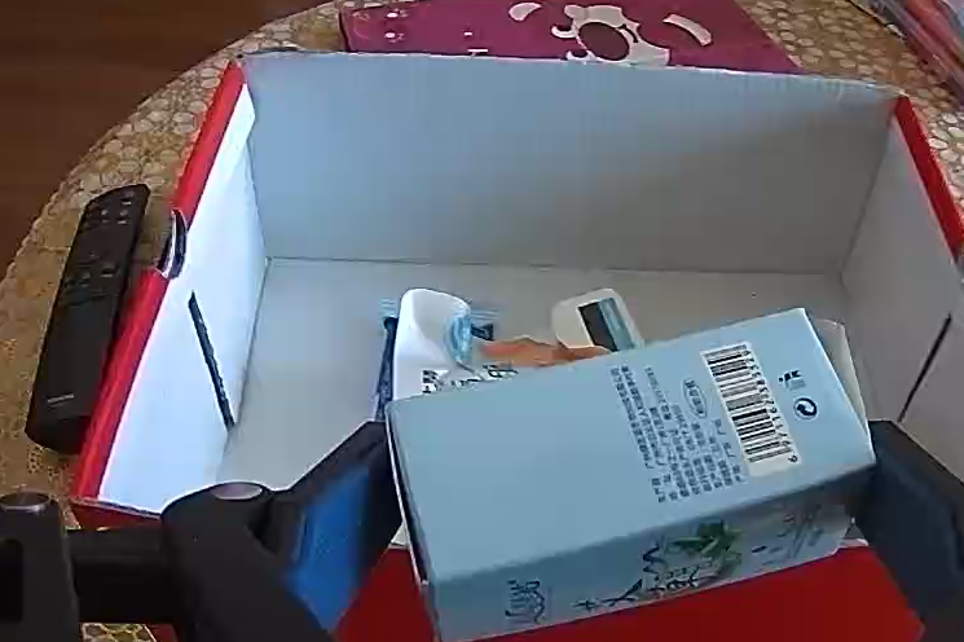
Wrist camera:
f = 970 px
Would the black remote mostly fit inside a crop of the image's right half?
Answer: no
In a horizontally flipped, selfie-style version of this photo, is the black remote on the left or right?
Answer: right
